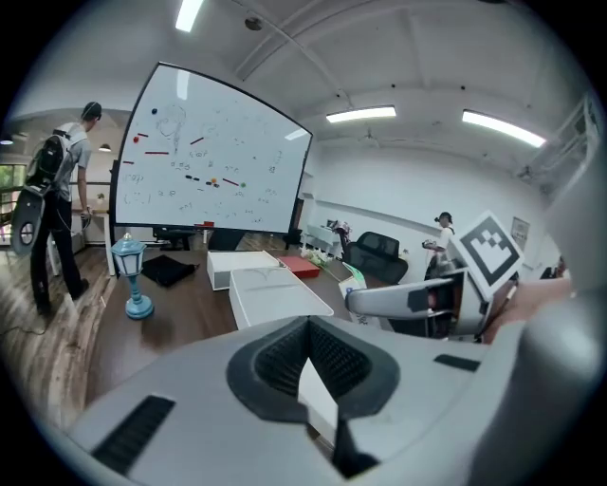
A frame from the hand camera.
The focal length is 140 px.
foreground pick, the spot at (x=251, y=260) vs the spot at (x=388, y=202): the spot at (x=251, y=260)
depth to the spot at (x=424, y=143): 2.04 m
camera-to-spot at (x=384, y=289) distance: 0.12 m
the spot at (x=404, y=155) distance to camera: 2.48 m
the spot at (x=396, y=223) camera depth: 2.72 m
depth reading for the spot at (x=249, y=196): 0.90 m
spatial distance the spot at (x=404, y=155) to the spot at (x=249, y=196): 3.42 m
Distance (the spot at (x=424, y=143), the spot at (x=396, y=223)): 1.81 m
